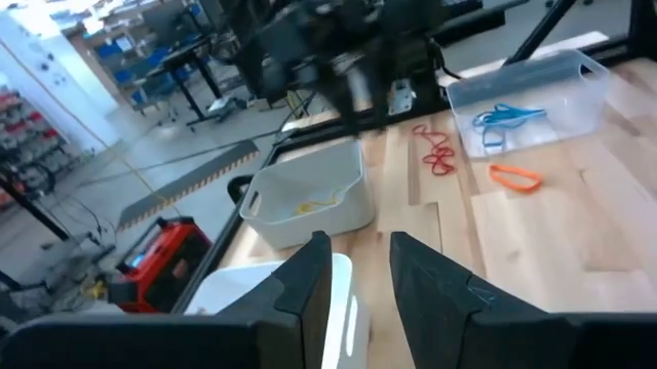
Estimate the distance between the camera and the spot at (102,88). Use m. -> 5.175
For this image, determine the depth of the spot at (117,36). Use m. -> 4.739
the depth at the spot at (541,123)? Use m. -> 0.517
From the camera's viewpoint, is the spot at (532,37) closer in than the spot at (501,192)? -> No.
